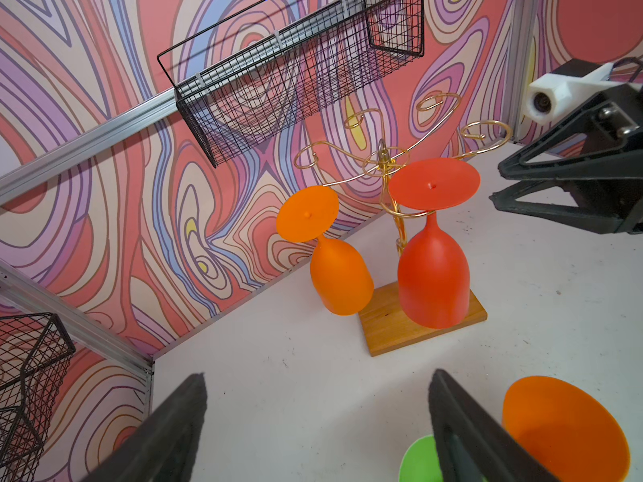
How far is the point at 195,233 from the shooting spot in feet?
1.976

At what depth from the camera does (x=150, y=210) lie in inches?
21.19

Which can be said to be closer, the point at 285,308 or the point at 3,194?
the point at 3,194

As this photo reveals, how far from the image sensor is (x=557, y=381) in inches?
10.73

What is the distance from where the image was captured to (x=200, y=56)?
1.502ft

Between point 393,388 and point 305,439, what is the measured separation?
168mm

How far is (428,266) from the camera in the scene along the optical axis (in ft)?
0.959

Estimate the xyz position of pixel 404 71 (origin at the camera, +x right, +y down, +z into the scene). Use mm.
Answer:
(191, -371, 632)

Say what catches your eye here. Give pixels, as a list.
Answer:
- orange wine glass (340, 279)
- red wine glass (434, 283)

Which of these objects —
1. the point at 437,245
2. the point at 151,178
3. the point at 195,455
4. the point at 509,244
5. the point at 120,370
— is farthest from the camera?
the point at 120,370

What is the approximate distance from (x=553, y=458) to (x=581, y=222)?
0.794 ft

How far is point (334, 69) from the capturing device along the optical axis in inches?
22.26

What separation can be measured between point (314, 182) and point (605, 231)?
530mm

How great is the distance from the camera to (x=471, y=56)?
2.225 ft

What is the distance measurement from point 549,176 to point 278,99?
0.484 metres

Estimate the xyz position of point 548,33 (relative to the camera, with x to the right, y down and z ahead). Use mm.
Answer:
(532, -458, 650)

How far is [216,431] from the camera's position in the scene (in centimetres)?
50.9

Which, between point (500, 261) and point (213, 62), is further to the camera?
point (500, 261)
